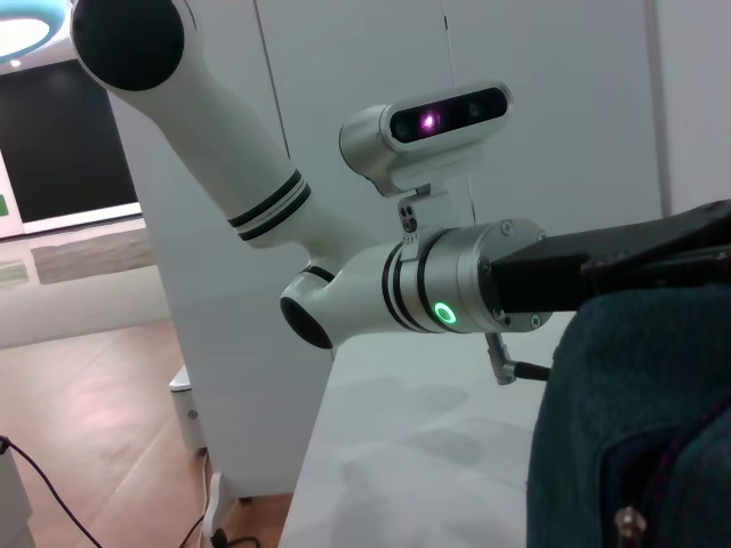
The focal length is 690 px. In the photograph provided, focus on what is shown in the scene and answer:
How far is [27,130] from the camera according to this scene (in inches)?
148.00

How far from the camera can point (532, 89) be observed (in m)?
1.158

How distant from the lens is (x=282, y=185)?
46.9cm

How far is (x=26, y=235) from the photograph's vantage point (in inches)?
164.19

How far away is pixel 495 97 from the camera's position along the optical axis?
37.2 centimetres

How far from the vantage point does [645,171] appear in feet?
3.833

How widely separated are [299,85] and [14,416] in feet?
6.182

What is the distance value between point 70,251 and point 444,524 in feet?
13.541

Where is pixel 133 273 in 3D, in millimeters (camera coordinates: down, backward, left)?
(-19, -3732, 1289)

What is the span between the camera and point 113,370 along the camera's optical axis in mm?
2747

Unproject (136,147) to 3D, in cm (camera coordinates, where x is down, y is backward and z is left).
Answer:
(-24.3, -131.1, 44.6)

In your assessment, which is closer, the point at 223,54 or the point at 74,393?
the point at 223,54

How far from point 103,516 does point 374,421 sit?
144.2 centimetres

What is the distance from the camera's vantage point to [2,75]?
3715mm

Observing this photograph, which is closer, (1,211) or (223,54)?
(223,54)

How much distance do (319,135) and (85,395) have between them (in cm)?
175.9

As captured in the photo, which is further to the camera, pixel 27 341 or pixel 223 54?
pixel 27 341
